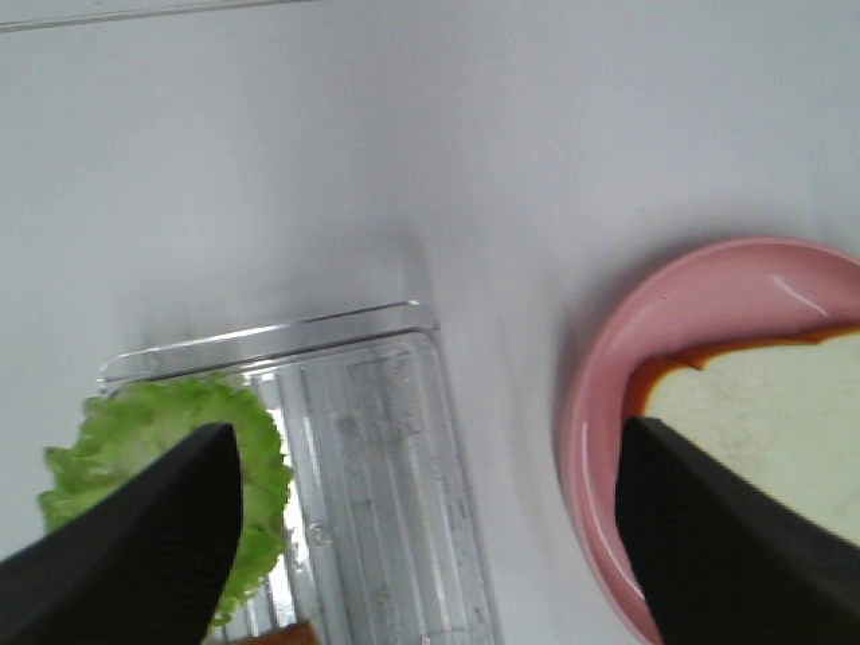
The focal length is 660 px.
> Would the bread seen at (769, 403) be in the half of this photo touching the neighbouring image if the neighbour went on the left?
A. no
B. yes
A.
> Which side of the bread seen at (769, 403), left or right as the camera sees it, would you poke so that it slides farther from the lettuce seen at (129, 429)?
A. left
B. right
A.
